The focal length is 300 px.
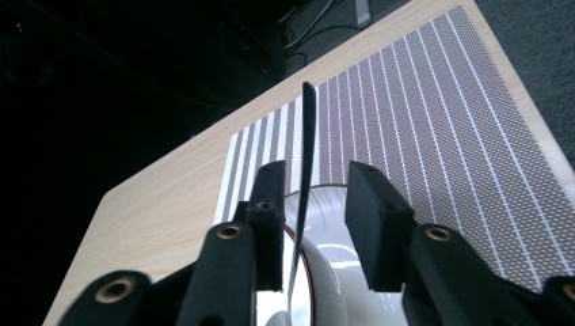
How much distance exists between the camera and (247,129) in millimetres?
401

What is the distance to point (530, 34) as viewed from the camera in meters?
0.896

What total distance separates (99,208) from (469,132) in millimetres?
764

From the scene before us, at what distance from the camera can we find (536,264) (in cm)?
14.6

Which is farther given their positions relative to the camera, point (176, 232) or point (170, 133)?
point (170, 133)

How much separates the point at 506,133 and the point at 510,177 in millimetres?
30

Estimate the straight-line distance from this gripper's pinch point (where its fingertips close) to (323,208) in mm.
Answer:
114

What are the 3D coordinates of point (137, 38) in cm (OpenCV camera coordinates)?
(-68.6, -56.9, 134.5)

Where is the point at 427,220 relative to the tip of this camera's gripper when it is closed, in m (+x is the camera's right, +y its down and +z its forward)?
(0.082, 0.031, 0.076)

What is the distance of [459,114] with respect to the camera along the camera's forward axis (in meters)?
0.210

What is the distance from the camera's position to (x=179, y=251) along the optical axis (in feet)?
1.207

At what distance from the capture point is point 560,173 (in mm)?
157

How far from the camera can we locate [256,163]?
347 mm

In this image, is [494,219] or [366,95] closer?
[494,219]

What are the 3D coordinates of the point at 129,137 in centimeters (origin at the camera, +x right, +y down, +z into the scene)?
(-78.9, -12.5, 147.1)

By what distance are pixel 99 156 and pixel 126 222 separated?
988 millimetres

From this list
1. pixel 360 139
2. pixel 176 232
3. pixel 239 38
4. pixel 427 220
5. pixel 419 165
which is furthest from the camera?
pixel 239 38

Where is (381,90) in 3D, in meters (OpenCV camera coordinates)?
(0.087, -0.067, 0.271)

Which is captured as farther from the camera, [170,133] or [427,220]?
[170,133]

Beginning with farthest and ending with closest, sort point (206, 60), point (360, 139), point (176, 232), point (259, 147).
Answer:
point (206, 60) → point (176, 232) → point (259, 147) → point (360, 139)

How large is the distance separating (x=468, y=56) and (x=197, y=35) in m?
1.409

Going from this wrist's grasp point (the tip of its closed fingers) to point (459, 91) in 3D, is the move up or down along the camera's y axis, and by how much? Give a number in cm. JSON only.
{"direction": "up", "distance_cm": 5.9}

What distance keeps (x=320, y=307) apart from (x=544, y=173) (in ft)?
0.469

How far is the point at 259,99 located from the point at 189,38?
118.7 centimetres

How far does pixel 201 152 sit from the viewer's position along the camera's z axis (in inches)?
18.22

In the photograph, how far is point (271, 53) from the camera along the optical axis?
1722 mm

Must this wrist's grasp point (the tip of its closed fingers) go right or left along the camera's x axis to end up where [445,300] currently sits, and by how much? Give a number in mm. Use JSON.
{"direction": "right", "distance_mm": 19}
